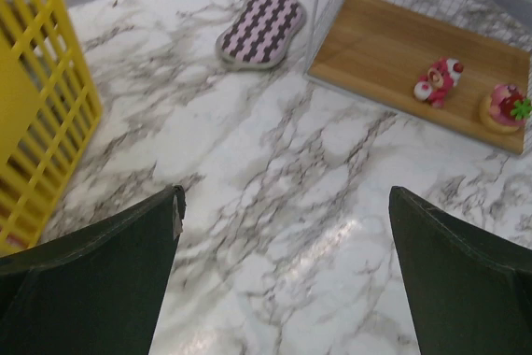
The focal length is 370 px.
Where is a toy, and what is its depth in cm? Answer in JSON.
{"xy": [442, 76], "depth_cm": 43.8}
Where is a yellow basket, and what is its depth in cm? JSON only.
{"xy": [50, 108], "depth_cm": 32.2}
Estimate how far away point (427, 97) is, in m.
0.460
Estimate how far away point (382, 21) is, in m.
0.542
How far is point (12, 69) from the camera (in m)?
0.260
